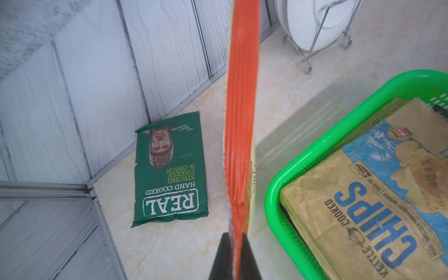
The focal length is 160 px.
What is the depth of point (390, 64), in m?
0.364
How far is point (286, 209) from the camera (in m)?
0.271
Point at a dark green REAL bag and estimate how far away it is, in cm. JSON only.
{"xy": [170, 165], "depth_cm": 39.8}
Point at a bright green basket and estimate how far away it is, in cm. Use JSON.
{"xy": [406, 84], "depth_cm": 26.5}
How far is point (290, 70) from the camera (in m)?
0.406
